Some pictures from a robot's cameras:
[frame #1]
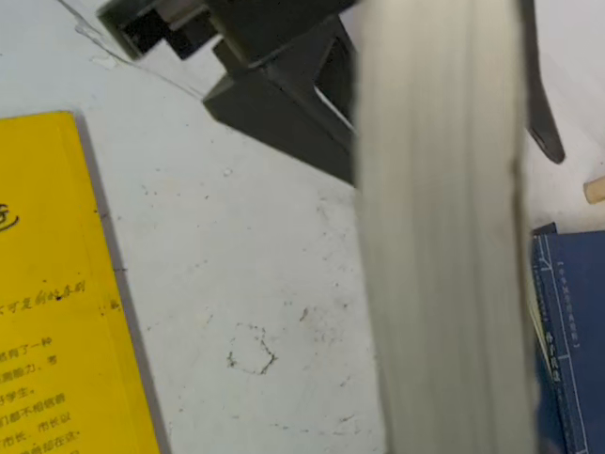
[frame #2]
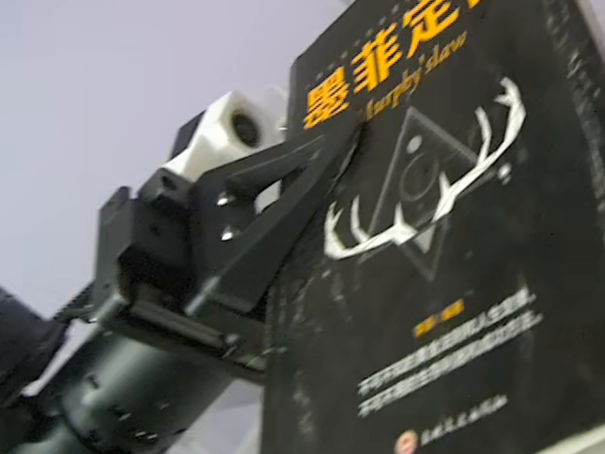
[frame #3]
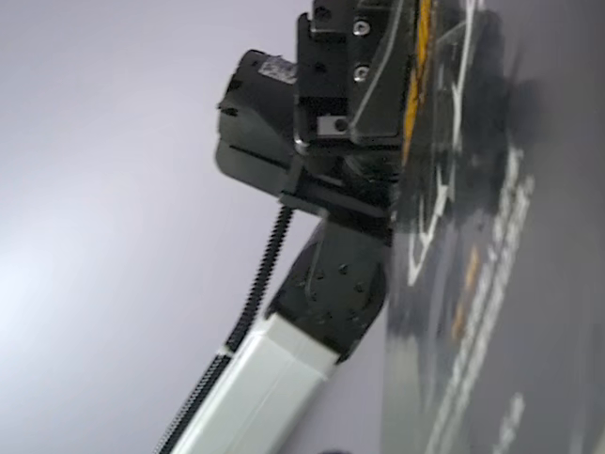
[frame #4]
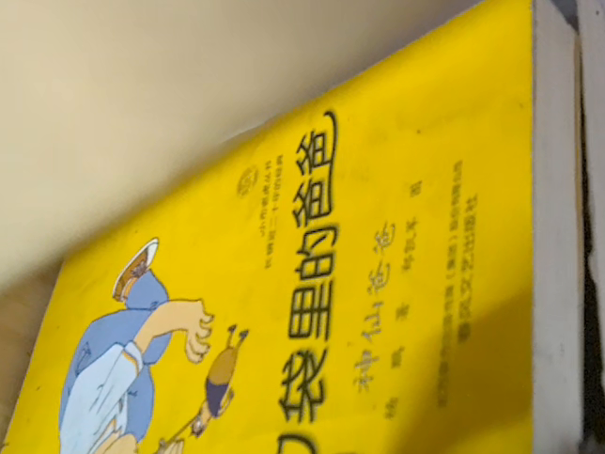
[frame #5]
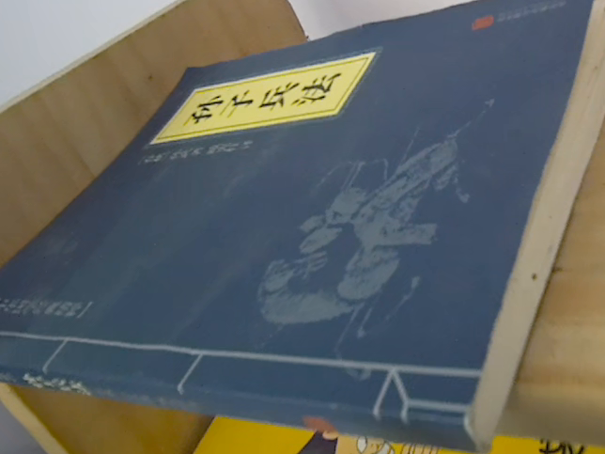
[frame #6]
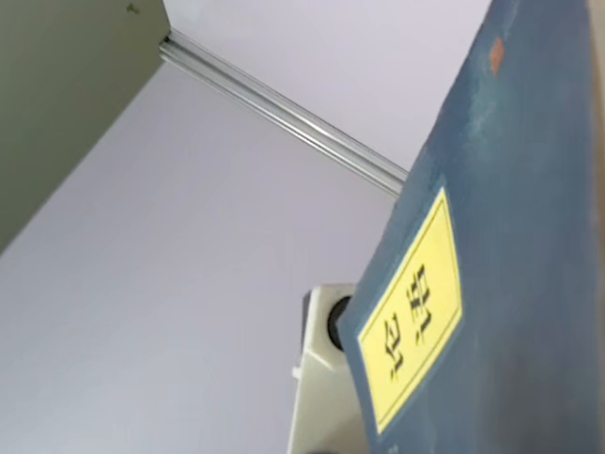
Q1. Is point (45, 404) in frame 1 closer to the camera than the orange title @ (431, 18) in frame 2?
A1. no

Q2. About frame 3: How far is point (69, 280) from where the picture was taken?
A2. 33.4 inches

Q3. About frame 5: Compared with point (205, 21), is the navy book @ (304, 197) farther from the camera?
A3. no

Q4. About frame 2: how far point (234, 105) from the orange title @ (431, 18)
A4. 5.7 inches

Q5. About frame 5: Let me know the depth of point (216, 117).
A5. 9.5 inches

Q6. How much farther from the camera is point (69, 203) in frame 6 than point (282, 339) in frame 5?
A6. 32.2 inches

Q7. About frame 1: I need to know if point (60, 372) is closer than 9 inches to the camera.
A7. no

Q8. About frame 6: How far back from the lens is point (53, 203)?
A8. 37.6 inches

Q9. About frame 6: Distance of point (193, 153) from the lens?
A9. 38.2 inches

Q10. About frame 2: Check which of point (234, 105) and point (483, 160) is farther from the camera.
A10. point (234, 105)

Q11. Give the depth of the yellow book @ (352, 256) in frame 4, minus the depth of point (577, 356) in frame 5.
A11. 1.5 inches

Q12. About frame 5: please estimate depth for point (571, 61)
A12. 5.8 inches

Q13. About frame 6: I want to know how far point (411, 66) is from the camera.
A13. 27.7 inches

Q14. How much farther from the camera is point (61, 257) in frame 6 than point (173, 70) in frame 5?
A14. 25.5 inches

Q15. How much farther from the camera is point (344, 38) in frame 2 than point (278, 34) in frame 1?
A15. 5.2 inches

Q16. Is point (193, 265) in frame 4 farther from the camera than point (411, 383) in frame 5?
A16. yes

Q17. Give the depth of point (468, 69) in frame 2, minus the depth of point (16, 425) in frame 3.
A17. -26.9 inches

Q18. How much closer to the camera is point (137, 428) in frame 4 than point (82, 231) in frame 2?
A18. 20.1 inches

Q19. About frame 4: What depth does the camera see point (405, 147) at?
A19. 5.6 inches

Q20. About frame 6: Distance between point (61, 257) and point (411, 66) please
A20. 20.4 inches

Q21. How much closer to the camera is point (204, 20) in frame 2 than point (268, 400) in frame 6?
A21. 5.7 inches

